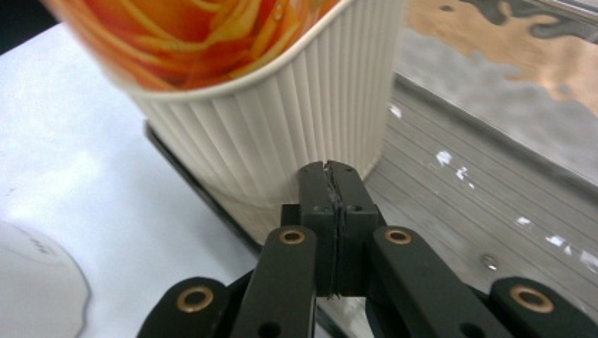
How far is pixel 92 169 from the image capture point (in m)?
0.203

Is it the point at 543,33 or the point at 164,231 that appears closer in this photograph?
the point at 543,33

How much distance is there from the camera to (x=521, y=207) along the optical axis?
0.160 metres

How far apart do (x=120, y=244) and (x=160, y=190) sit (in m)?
0.037

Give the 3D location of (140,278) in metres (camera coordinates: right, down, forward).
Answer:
(-0.085, 0.059, 0.164)

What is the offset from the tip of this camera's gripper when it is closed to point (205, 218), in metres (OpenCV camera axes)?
(-0.063, 0.023, 0.064)

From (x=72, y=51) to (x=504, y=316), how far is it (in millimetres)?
342

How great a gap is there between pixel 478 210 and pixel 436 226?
2.5 cm

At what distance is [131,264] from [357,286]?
0.462ft

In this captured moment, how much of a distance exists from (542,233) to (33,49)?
40.5 cm

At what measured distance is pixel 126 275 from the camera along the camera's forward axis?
0.166 metres

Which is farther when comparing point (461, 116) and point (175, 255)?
point (461, 116)

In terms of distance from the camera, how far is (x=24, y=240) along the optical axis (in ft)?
0.486

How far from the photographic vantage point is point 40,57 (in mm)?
267

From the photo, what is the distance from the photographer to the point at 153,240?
0.570ft

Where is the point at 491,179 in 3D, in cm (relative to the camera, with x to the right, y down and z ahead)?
(10.7, 0.6, 16.9)

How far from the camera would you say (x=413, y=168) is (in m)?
0.178

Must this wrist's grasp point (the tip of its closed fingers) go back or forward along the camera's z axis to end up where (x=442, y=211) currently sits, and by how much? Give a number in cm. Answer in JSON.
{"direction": "forward", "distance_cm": 5.1}

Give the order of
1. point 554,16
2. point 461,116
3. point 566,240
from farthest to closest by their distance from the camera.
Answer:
point 461,116
point 566,240
point 554,16

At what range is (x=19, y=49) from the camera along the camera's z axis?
0.906 ft

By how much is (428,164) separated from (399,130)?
0.091ft

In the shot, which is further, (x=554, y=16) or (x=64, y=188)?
(x=64, y=188)

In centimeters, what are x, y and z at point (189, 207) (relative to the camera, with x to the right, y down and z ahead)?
(-6.4, 2.3, 18.1)

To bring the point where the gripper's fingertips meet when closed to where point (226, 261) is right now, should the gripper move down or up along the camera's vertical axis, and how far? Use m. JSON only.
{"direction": "down", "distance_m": 0.043}

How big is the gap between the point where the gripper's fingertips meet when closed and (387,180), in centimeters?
7.6

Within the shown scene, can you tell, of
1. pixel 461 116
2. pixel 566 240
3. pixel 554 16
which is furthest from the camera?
pixel 461 116

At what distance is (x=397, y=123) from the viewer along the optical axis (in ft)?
0.635
